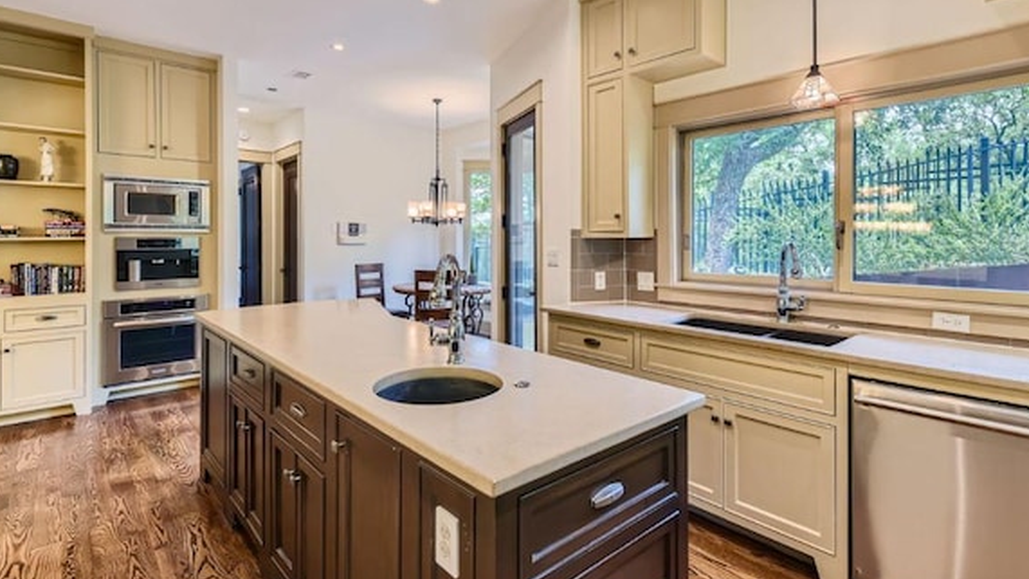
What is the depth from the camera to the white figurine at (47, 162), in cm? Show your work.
Opposite edges: (47, 137), (47, 182)
Actual span across the line of sight ≈ 33.6 cm
Span in pixels = 182 - 137 = 45 px
Focal length ≈ 530 px
Depth = focal length · actual span / span in pixels = 530 · 33.6 / 45 = 395.7 cm
